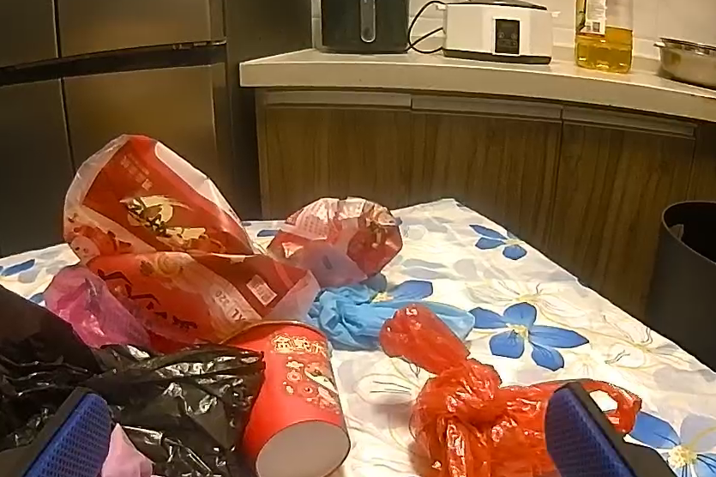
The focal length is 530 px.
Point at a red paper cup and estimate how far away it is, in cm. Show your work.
Location: (298, 403)
Edge pixels: (249, 413), (338, 393)
Apparent size = √((338 - 249)² + (413 - 393)²) = 91 px
Real size ≈ 4.7 cm
Distance from the camera = focal length × real size / apparent size = 530 × 4.7 / 91 = 27.4 cm
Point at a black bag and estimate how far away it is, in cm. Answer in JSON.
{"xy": [123, 403], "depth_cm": 24.7}
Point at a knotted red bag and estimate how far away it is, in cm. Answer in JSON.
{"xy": [466, 442], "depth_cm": 24.6}
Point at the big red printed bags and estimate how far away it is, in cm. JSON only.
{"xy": [174, 244], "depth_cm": 30.0}
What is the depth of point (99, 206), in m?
0.29
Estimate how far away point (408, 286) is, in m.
0.46
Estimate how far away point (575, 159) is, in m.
0.94
